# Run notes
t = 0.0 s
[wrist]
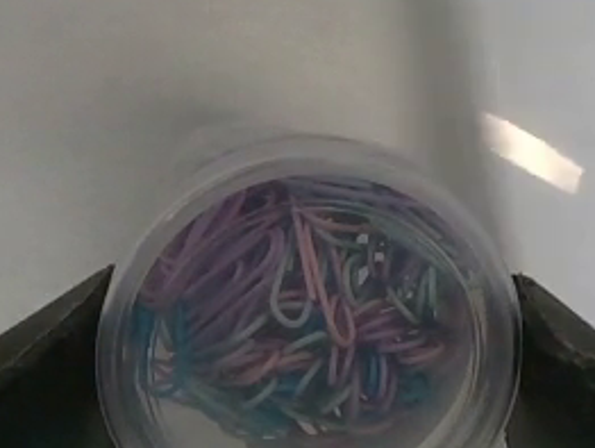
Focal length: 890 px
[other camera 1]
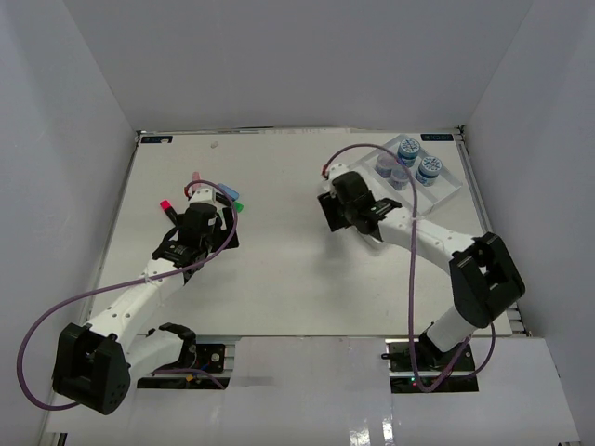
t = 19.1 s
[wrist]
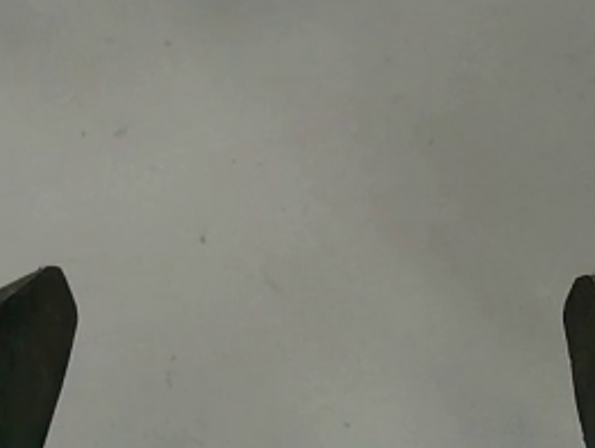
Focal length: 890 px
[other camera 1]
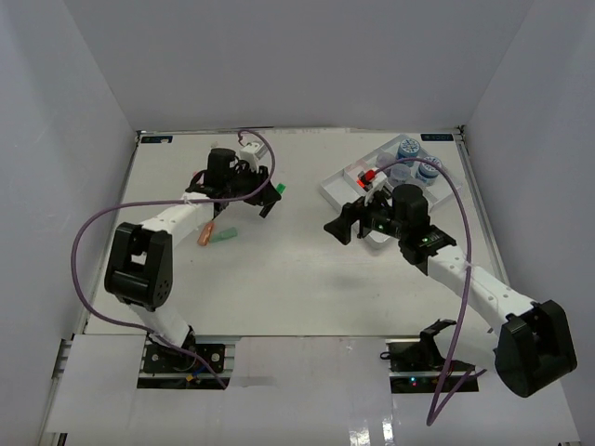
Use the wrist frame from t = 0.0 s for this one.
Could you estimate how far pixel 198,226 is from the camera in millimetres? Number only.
133

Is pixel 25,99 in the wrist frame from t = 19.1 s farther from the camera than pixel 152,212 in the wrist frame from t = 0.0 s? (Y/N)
Y

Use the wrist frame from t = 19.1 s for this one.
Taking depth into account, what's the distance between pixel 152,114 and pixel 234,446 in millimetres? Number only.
147

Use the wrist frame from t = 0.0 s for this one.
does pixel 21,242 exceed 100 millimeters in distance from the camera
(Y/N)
Y

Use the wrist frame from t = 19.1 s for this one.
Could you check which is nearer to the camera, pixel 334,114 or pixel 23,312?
pixel 23,312

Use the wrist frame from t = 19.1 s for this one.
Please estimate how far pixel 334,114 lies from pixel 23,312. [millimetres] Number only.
238

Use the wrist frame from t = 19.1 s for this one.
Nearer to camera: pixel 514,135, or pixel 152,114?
pixel 514,135

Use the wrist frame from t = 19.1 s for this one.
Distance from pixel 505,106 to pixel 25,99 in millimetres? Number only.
221

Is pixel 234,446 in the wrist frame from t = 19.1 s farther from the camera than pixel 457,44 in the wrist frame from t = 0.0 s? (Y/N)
Y

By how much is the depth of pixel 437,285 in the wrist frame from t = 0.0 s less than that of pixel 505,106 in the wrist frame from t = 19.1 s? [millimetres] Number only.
202

